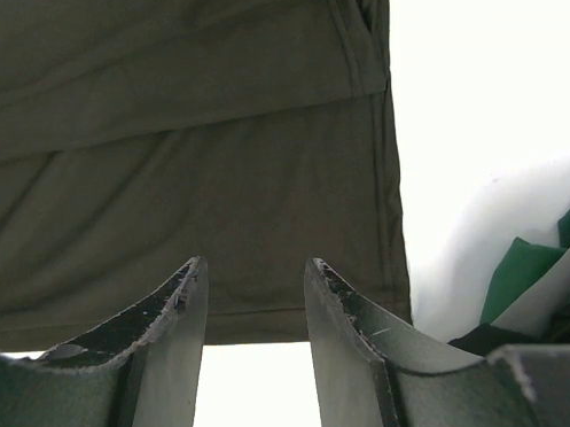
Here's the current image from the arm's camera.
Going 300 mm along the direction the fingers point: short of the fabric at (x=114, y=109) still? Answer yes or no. No.
